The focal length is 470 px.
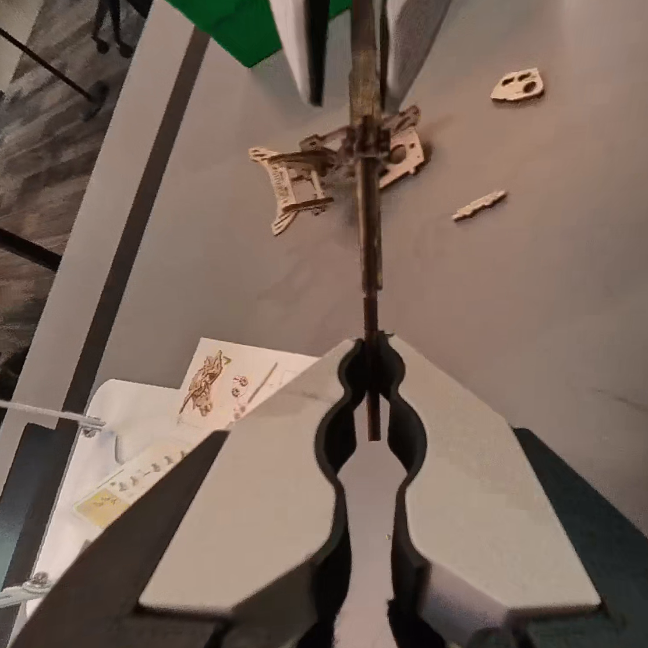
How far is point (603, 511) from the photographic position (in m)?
0.069

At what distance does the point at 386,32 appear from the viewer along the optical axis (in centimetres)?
13.4

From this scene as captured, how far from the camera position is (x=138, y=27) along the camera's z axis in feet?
9.820

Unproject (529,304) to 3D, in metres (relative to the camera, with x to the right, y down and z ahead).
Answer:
(0.109, -0.008, 0.239)

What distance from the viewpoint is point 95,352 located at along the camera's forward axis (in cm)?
51.5

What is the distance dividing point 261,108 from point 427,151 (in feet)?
0.709

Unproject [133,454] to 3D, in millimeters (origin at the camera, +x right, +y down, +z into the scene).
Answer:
(-158, 115, 403)

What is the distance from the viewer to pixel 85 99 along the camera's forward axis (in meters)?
3.137

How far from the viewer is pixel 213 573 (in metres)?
0.065

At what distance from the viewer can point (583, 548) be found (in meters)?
0.063

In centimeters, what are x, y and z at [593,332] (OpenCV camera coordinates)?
(13.0, 0.5, 21.3)

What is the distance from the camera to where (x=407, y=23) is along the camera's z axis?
0.133 metres

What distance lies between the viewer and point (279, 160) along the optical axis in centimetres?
32.1
